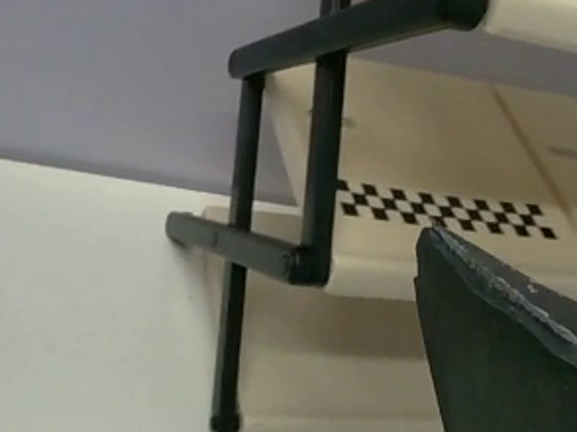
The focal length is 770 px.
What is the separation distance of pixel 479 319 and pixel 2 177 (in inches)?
27.76

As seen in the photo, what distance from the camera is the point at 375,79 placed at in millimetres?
674

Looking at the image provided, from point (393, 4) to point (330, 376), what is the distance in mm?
396

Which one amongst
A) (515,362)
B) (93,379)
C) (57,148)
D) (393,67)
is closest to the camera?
(515,362)

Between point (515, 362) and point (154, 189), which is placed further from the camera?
point (154, 189)

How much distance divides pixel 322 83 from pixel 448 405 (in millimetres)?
387

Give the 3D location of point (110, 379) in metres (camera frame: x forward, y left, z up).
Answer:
(0.643, 0.149, -0.136)

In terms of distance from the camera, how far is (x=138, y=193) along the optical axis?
0.800 metres

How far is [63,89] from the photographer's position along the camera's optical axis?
72.2 centimetres

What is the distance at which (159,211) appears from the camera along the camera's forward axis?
79.3 cm

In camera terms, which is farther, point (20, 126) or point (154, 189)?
point (154, 189)

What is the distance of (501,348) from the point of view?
0.108 meters

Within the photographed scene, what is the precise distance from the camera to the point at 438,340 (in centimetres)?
13.8

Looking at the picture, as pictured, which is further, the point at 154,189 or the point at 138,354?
the point at 154,189

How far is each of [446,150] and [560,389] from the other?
56.2 cm

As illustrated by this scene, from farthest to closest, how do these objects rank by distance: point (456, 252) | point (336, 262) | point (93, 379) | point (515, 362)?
point (93, 379)
point (336, 262)
point (456, 252)
point (515, 362)

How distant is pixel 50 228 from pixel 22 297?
8.5 centimetres

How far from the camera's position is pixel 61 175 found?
777 mm

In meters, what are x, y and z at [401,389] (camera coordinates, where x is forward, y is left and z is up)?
(0.720, -0.100, -0.155)

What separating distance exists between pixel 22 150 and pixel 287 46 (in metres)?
0.363

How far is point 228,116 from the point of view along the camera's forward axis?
2.556 ft

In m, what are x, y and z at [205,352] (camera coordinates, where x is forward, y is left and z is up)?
(0.697, 0.076, -0.121)

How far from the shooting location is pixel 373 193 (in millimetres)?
565
